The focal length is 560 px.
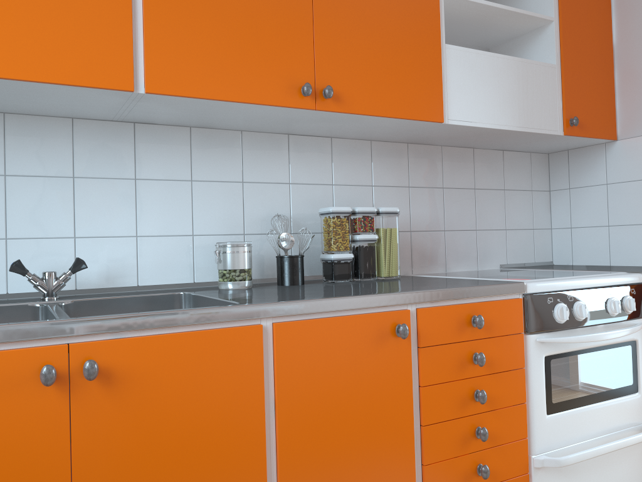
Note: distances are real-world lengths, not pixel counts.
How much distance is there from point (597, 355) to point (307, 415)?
3.57 ft

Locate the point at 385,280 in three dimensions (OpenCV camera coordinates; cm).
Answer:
(28, 16, 192)

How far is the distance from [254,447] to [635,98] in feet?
7.08

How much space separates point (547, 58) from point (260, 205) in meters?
1.36

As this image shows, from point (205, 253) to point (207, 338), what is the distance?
728 millimetres

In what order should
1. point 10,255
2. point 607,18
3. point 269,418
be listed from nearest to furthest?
point 269,418
point 10,255
point 607,18

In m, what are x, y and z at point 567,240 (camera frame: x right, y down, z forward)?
(1.26, 0.03, 2.66)

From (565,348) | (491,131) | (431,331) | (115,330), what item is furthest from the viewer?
(491,131)

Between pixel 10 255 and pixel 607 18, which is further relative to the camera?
pixel 607 18

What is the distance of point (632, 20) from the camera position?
237 centimetres

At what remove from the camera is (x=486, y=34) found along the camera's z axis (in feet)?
7.88

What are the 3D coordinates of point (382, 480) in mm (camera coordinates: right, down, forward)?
(198, 625, 1415)

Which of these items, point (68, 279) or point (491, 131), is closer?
point (68, 279)

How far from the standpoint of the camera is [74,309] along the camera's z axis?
155cm

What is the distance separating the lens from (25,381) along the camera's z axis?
3.43ft

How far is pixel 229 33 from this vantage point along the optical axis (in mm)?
1593

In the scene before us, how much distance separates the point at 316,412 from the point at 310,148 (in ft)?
3.58

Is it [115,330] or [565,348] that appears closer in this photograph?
[115,330]

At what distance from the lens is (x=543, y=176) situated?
2724mm

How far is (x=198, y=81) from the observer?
5.07 ft

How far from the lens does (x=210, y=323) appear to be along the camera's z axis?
1.23m

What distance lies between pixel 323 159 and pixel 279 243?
0.48 metres

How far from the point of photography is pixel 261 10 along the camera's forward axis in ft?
5.39
